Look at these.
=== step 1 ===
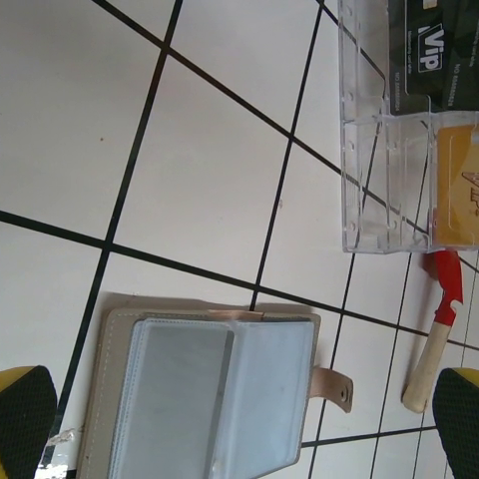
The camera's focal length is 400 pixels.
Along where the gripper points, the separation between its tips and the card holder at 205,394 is 80 millimeters.
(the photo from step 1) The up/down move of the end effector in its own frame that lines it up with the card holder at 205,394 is 91 millimeters down.
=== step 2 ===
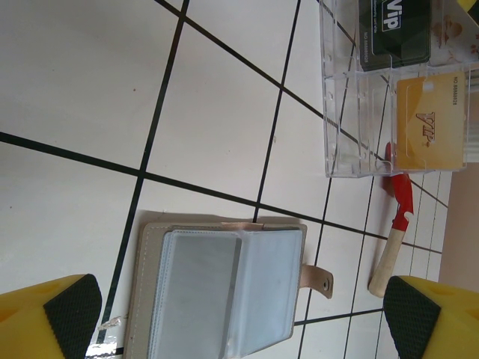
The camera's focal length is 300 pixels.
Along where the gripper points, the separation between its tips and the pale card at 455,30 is 232 millimeters.
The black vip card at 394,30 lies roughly 275 millimeters from the fingertips.
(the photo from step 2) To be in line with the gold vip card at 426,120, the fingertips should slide 176 millimeters to the right.
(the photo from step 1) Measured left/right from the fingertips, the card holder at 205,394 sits 19 millimeters to the left.
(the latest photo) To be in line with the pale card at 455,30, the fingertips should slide 194 millimeters to the right.
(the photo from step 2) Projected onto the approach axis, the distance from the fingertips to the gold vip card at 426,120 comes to 206 millimeters.
